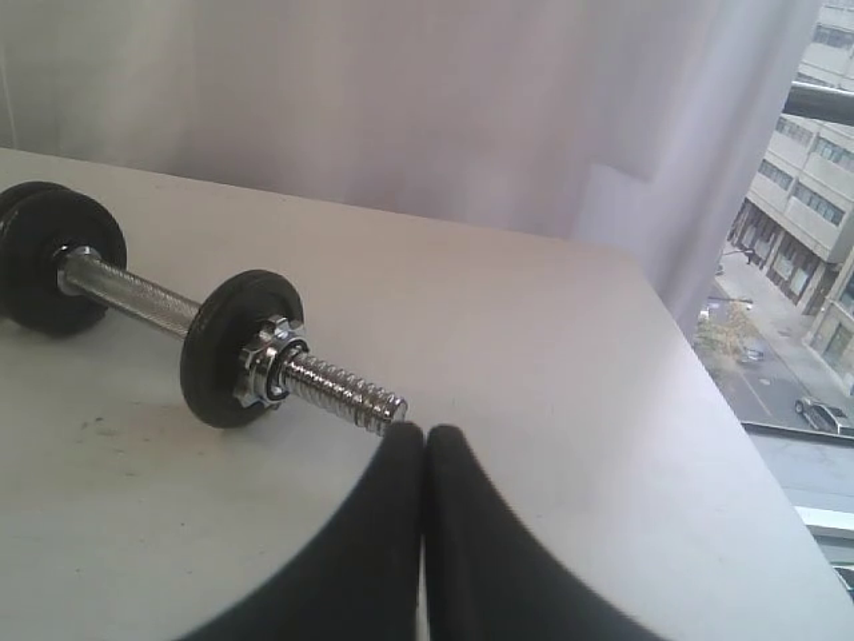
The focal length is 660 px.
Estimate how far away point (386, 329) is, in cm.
50.9
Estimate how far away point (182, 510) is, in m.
0.33
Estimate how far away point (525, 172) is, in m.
0.77
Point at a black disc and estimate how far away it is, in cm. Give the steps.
Position in the image: (256, 294)
Edges: (205, 421), (268, 271)
Size in the image = sqrt((268 - 205)**2 + (421 - 271)**2) = 163 px
Real size ~ 9.1 cm
Depth = focal length * real size / size in the image = 660 * 9.1 / 163 = 36.8 cm
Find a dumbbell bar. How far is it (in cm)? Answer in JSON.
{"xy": [247, 359], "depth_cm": 36.7}
